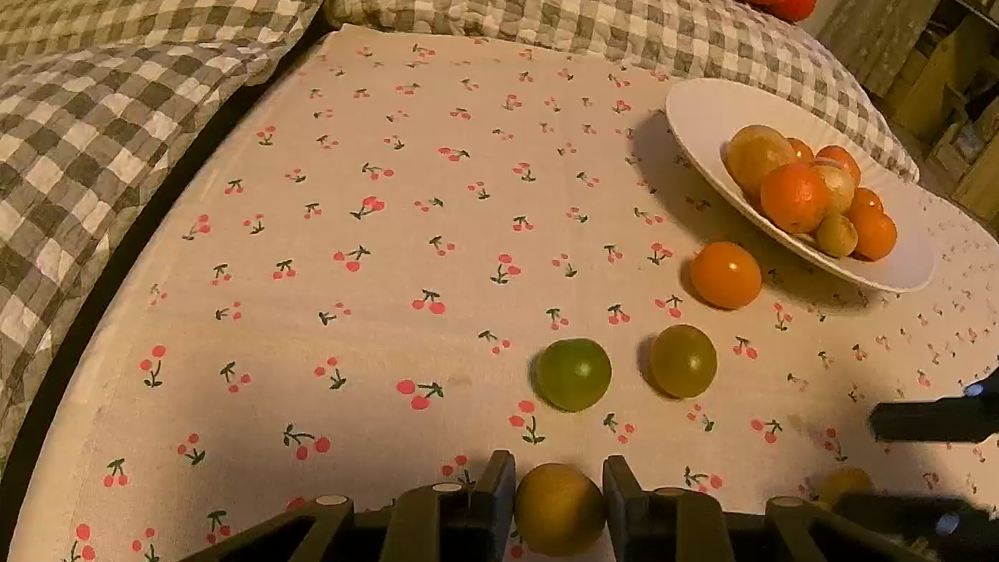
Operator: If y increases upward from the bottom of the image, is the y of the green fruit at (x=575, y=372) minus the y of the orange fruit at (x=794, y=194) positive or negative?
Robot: Negative.
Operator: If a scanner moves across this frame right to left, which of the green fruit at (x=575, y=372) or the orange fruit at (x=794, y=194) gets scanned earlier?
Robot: The orange fruit.
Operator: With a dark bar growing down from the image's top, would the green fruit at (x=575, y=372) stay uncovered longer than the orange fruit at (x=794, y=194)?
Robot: Yes.
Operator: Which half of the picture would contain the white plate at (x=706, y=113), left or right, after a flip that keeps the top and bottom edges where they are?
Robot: Left.
